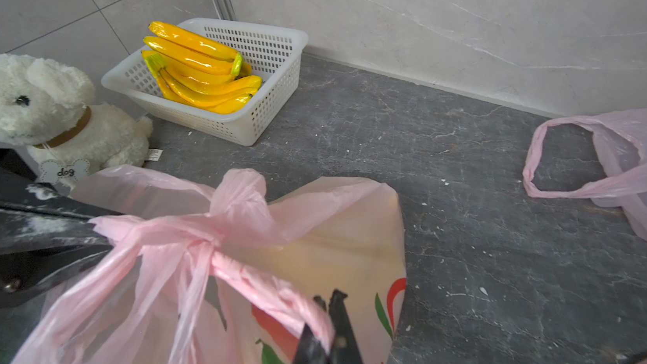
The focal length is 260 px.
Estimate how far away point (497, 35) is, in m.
0.454
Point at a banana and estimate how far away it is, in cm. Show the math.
Position in the image: (195, 59)
Edge pixels: (151, 48), (240, 68)
Span in the image = sqrt((240 - 151)^2 + (68 - 48)^2) = 91 px
Actual span ≈ 19.4 cm
Distance from the camera = focal length * actual span / span in the image = 260 * 19.4 / 91 = 55.4 cm
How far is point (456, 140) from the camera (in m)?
0.456
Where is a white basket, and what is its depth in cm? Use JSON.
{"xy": [271, 47], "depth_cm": 57.1}
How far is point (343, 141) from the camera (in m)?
0.480
